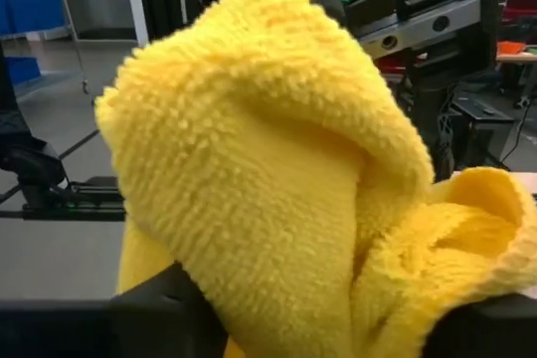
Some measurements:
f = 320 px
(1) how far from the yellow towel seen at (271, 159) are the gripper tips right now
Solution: Around 0.048 m, I'd say.
